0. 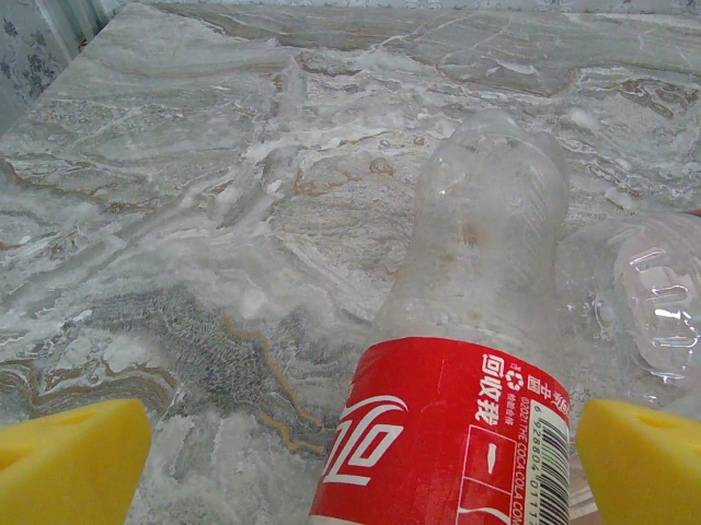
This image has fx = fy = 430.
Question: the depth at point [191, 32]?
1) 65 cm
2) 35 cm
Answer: 2

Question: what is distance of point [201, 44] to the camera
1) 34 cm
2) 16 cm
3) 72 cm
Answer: 1

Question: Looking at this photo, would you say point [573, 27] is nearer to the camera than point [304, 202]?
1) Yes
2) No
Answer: 2

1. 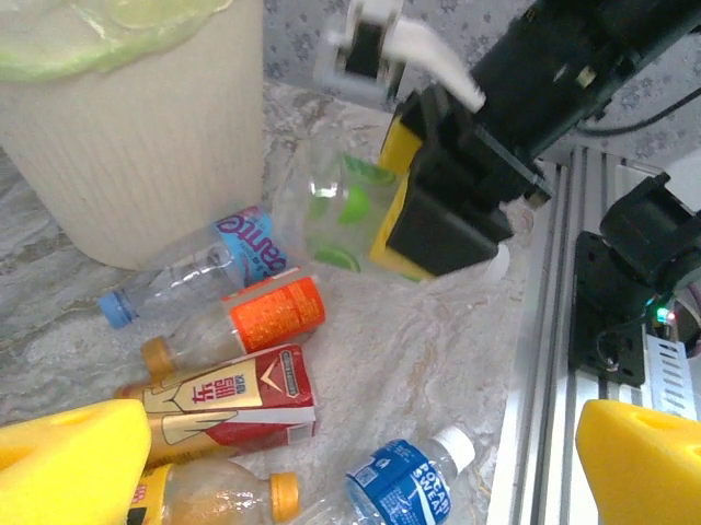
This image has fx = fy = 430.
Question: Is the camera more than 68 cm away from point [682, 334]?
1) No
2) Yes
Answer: 1

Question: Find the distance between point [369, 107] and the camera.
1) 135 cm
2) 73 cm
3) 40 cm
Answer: 2

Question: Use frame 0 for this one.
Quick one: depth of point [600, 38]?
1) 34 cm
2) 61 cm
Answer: 1

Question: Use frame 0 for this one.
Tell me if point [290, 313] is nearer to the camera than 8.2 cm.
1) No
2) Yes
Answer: 1

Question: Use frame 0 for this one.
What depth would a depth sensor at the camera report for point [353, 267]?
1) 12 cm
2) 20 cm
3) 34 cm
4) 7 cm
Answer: 2

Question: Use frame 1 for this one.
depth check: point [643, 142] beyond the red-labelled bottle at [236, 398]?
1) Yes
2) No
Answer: 1

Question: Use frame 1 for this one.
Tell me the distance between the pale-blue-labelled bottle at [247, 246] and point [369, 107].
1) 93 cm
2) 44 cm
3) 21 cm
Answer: 2

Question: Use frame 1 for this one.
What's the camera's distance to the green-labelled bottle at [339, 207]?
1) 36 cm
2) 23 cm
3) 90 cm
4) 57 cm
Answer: 2

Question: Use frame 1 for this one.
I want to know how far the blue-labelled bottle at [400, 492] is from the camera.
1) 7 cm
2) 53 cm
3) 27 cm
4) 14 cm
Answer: 3

